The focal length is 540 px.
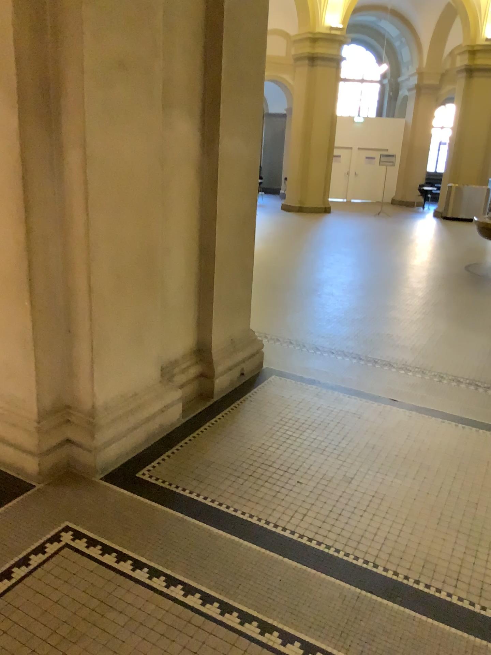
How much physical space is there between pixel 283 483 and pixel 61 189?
1.75 meters

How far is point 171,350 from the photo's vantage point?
3264mm

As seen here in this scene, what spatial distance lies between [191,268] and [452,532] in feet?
6.61

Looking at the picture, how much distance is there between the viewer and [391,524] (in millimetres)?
2400

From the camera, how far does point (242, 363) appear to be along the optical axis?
3865mm

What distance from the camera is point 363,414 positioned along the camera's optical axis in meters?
3.45

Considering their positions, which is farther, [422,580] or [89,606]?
[422,580]

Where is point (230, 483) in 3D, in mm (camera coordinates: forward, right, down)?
(2658, -70, 800)

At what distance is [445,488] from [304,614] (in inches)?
44.2

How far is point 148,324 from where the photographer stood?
2.99 m

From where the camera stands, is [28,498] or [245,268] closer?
[28,498]

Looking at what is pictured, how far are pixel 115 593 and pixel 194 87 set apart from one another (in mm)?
2567

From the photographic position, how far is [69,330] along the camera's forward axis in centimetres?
263

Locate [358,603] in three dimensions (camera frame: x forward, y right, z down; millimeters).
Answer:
(1960, 411, 1025)

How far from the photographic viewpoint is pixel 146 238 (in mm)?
2828

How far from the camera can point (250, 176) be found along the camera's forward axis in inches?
142

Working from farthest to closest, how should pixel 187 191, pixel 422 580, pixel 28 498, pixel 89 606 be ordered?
pixel 187 191 → pixel 28 498 → pixel 422 580 → pixel 89 606

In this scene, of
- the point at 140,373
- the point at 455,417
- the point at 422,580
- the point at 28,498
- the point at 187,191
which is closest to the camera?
the point at 422,580

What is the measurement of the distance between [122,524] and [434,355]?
122 inches

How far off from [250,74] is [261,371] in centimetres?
202

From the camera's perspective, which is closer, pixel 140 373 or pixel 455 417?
pixel 140 373

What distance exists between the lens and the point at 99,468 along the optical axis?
8.81ft

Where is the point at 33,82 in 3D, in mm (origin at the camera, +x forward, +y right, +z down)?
(2268, -884, -997)
